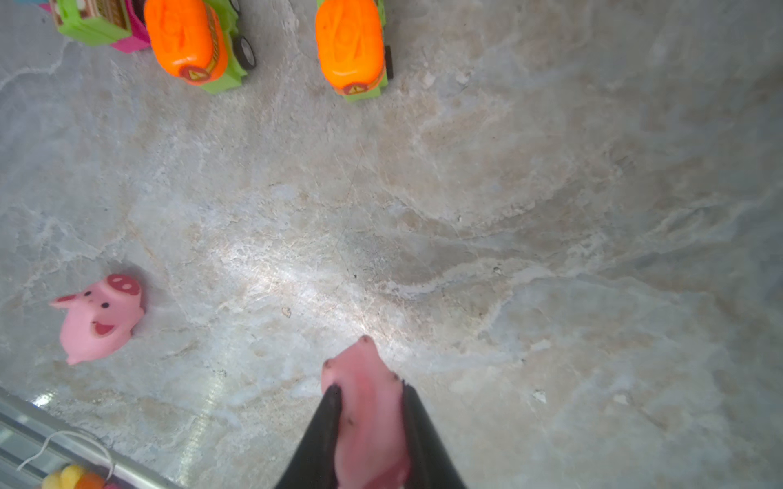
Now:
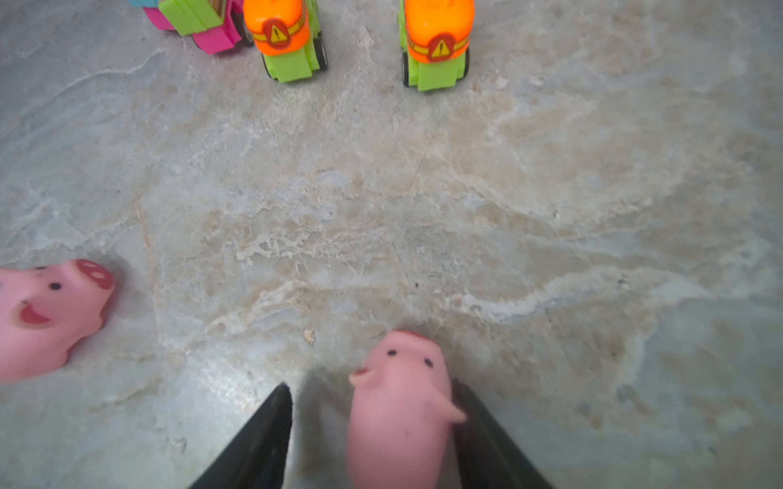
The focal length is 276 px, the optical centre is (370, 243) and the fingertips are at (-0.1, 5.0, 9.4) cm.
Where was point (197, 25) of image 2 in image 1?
[105, 40]
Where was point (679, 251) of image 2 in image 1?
[542, 245]
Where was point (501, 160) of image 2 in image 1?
[421, 170]
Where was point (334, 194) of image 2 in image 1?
[285, 207]
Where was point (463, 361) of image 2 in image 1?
[386, 322]
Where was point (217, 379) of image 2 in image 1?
[234, 339]
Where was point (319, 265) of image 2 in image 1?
[284, 265]
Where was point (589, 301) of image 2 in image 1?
[472, 282]
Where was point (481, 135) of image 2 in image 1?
[406, 144]
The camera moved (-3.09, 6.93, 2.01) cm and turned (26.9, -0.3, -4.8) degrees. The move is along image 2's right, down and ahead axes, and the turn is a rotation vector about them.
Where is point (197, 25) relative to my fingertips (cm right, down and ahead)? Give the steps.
In image 1: (105, 40)
Lens distortion: small
Corrected for the turn = (105, 40) rotated by (-26.9, 0.3, 4.8) degrees = (168, 182)
Disparity in y = 182 - 25 = 157 px
Pixels from centre = 182 - 243 = -61 px
Depth = (focal length · move down - pixels from centre · move ahead) / disparity = (276 · 6.93 - (-61) · 2.01) / 157 = (1912.68 - (-122.61)) / 157 = 2035.29 / 157 = 13.0 cm
Right of the camera ≈ -8.2 cm
Down from the camera ≈ -9.7 cm
From the fingertips = (right, down, depth) - fingertips = (-8.2, -9.7, 13.0) - (-0.1, 5.0, 9.4) = (-8.1, -14.7, 3.6) cm
Between the fingers? no
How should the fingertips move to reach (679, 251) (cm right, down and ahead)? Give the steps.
In image 1: (542, 245)
Lens distortion: small
Corrected for the turn = (542, 245) rotated by (-26.9, 0.3, 4.8) degrees = (562, 404)
Disparity in y = 404 - 251 = 153 px
Pixels from centre = 404 - 243 = 161 px
Depth = (focal length · move down - pixels from centre · move ahead) / disparity = (276 · 6.93 - 161 · 2.01) / 153 = (1912.68 - 323.61) / 153 = 1589.07 / 153 = 10.4 cm
Right of the camera = (x - centre x) · depth / focal length = (679 - 370) · 10.4 / 276 = 11.6 cm
Down from the camera = (y - centre y) · depth / focal length = (251 - 243) · 10.4 / 276 = 0.3 cm
From the fingertips = (right, down, depth) - fingertips = (11.6, 0.3, 10.4) - (-0.1, 5.0, 9.4) = (11.7, -4.7, 1.0) cm
Between the fingers? no
